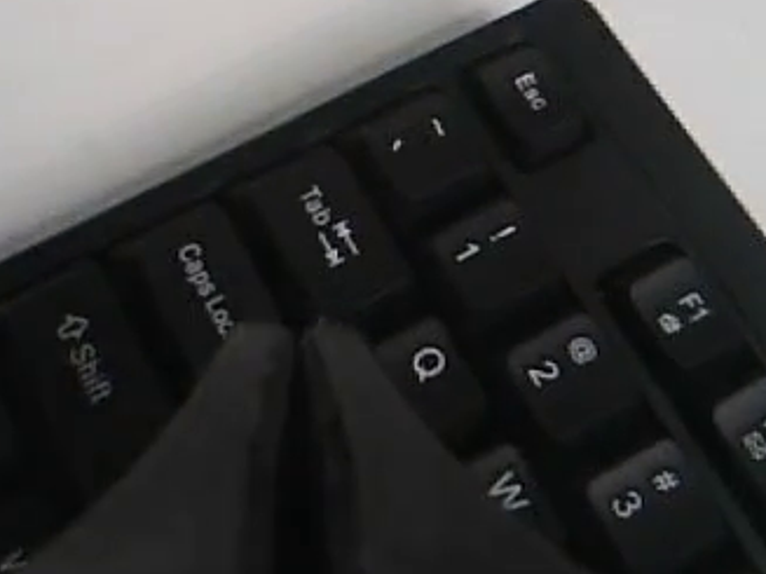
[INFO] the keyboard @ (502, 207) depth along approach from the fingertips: 5 centimetres
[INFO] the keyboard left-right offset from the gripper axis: 3 centimetres right
